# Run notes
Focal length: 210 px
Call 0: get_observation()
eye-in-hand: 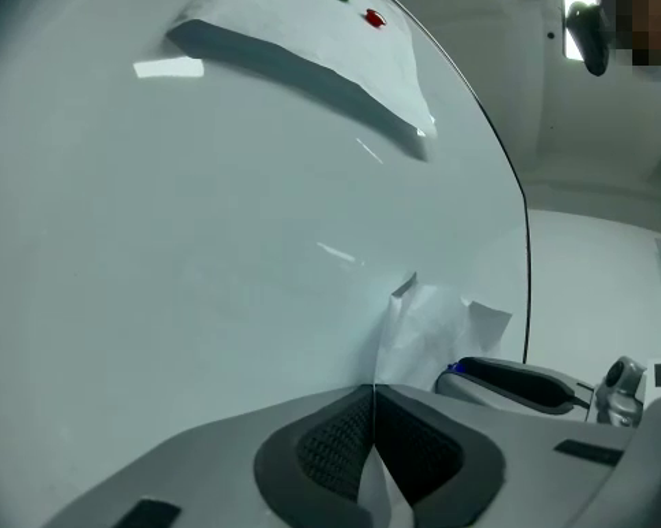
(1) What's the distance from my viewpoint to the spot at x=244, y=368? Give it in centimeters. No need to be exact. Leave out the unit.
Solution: 7
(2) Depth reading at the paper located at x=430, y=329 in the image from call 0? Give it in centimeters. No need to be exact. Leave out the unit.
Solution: 13
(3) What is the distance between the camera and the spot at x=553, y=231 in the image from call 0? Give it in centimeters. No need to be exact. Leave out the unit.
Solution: 98
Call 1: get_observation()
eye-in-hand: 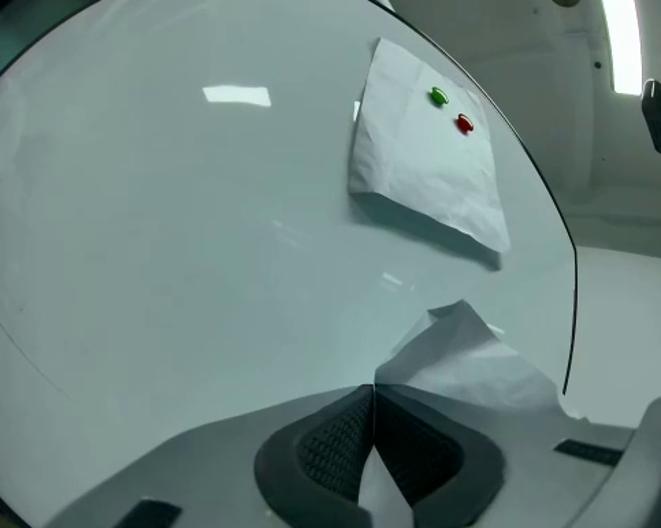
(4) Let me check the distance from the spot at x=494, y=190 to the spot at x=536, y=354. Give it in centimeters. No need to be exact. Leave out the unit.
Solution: 26
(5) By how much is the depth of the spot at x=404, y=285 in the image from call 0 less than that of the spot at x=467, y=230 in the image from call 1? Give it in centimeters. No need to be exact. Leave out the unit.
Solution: 5
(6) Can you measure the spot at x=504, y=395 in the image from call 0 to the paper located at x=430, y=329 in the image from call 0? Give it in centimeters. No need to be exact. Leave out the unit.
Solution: 7
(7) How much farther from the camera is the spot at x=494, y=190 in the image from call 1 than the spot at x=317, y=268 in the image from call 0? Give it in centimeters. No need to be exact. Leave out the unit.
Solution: 12
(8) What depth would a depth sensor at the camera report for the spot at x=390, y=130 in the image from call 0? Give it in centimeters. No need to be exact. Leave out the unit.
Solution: 14
